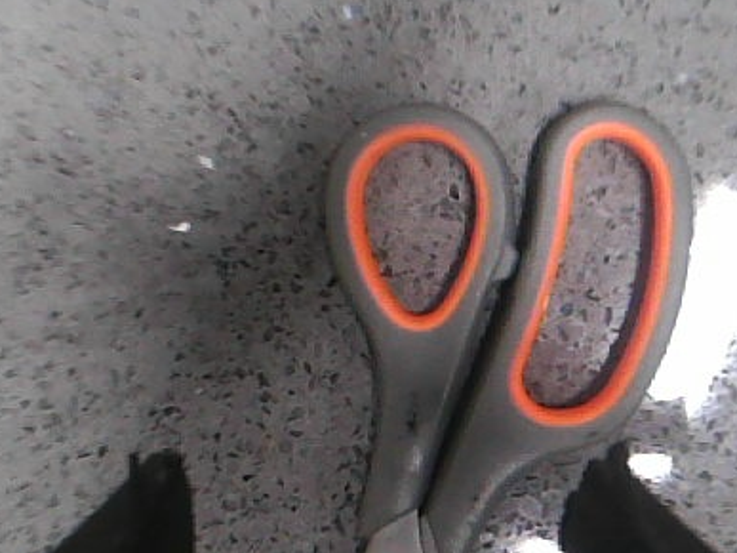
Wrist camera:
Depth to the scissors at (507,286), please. 200 mm.
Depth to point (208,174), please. 216 mm.
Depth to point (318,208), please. 213 mm.
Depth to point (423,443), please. 199 mm.
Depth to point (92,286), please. 219 mm.
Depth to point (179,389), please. 217 mm.
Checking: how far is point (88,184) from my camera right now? 219 mm.
